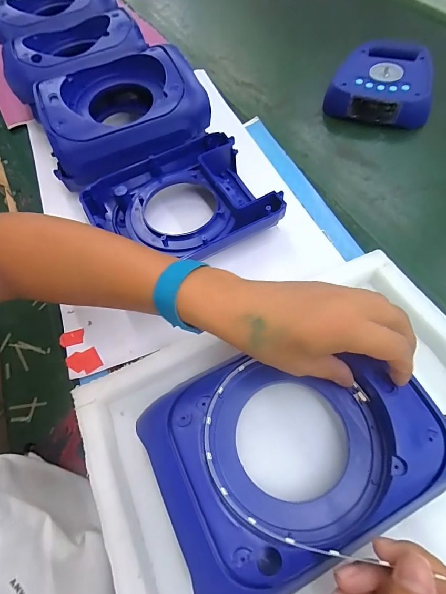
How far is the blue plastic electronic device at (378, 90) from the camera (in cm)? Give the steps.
Endpoints: (325, 91), (432, 91)
Actual size ~ 18.6 cm
Size in pixels = 432 - 325 = 107 px
Focal length ~ 320 px
Depth = focal length * actual size / size in pixels = 320 * 18.6 / 107 = 55.6 cm
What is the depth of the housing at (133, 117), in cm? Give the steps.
Endpoints: (49, 142), (206, 91)
Actual size ~ 23.7 cm
Size in pixels = sqrt((206 - 49)**2 + (142 - 91)**2) = 165 px
Depth = focal length * actual size / size in pixels = 320 * 23.7 / 165 = 46.0 cm
